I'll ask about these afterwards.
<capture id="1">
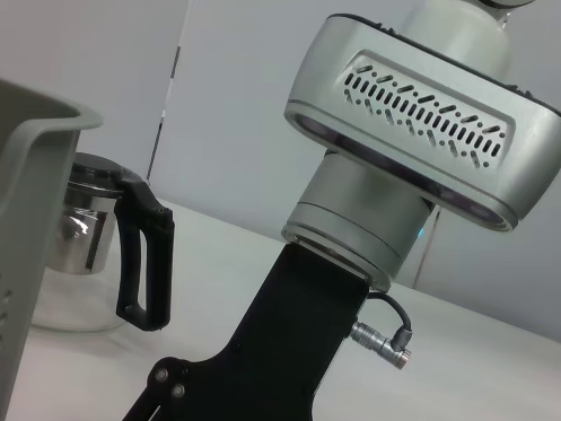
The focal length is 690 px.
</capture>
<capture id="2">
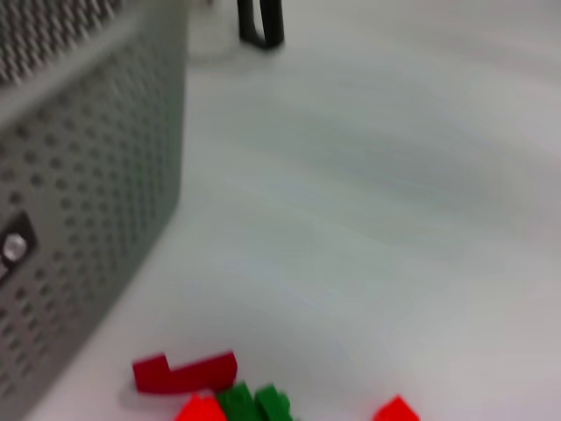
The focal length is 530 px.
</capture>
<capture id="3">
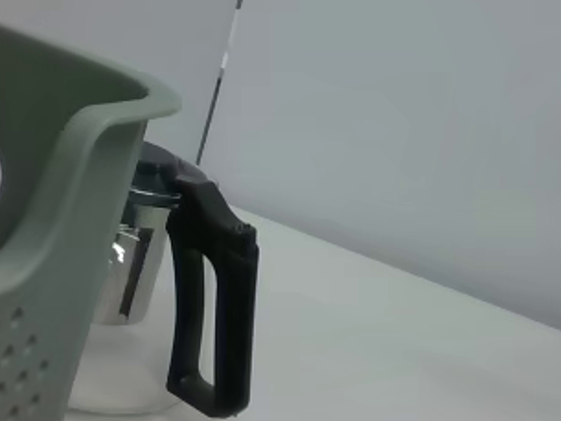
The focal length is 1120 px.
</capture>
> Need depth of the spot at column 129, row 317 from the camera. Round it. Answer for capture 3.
22 in
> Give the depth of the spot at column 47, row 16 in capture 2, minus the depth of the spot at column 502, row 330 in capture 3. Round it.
-20 in
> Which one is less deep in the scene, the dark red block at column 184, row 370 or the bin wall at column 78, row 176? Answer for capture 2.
The bin wall
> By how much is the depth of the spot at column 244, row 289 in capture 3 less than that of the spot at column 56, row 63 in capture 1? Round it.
7 in
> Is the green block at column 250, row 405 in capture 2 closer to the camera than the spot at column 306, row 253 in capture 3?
Yes
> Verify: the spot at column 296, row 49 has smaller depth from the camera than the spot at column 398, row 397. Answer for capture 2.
No
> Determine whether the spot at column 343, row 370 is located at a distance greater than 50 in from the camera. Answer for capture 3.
No
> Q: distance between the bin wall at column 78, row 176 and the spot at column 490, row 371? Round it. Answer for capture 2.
9 in
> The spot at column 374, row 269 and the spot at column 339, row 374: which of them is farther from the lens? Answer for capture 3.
The spot at column 374, row 269
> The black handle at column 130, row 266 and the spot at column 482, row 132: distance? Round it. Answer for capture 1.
12 in
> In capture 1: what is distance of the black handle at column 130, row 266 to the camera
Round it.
20 in
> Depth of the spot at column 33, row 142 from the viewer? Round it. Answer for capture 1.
10 in
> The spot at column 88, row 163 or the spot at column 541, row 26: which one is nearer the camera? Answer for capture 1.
The spot at column 88, row 163
